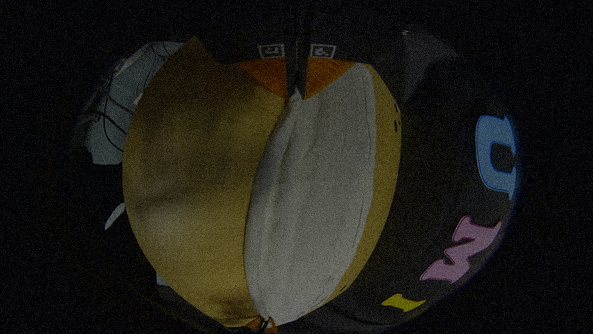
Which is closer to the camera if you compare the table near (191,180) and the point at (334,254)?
Checking the table near (191,180) against the point at (334,254), the one with less depth is the table near (191,180).
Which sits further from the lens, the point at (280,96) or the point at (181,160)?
Between the point at (181,160) and the point at (280,96), the one lying at greater depth is the point at (280,96).
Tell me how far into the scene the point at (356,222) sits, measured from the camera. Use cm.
The camera is separated from the point at (356,222) by 27.3 centimetres.
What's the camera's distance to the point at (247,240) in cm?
Along the camera's viewing axis, the point at (247,240) is 11.9 centimetres out.
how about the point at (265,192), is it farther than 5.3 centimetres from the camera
yes
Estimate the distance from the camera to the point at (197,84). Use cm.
From the look of it, the point at (197,84) is 8.0 centimetres from the camera.
